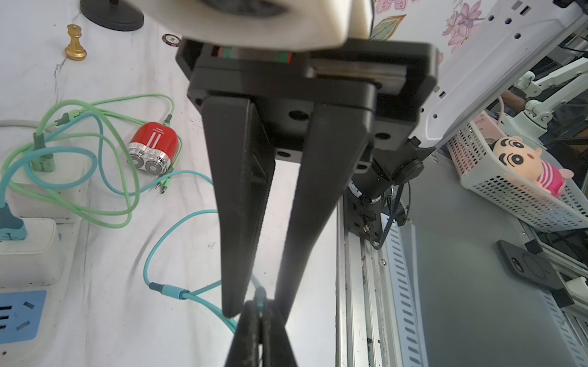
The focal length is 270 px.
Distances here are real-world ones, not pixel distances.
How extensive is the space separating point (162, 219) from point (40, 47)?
1.089 ft

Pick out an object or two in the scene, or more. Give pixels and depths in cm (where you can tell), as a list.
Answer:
- white power strip (10,330): 18.6 cm
- red shaver (152,150): 32.5 cm
- white adapter (14,245): 16.8 cm
- green cable (112,225)

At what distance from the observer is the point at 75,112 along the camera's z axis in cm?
32.4

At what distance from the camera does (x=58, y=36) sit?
395 mm

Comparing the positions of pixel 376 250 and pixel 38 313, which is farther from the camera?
pixel 376 250

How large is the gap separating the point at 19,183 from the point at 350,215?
0.416 meters

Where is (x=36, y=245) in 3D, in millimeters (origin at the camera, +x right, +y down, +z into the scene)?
(-180, 40, 174)

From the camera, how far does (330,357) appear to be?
0.332 m

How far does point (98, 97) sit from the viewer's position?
0.369 metres

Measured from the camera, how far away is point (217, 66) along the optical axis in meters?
0.095

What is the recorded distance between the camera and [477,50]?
1.101 feet

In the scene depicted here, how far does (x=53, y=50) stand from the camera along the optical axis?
0.373 meters

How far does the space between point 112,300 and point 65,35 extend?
42.4cm

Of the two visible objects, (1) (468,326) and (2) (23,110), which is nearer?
(2) (23,110)

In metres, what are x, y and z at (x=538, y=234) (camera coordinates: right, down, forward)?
(0.602, 0.114, 0.774)

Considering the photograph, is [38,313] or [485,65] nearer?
[38,313]

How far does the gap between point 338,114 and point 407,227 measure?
1.632ft

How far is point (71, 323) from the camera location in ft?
0.746
